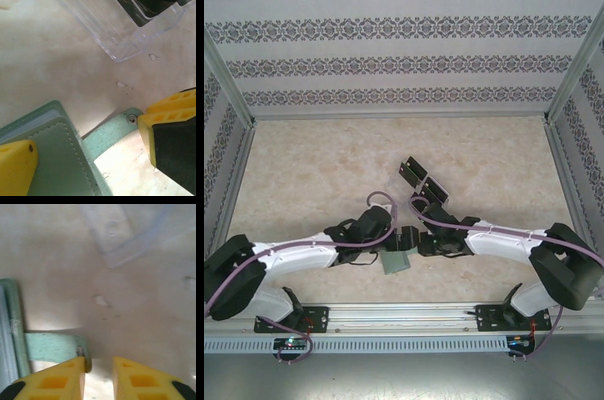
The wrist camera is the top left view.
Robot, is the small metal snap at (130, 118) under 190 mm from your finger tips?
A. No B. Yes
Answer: B
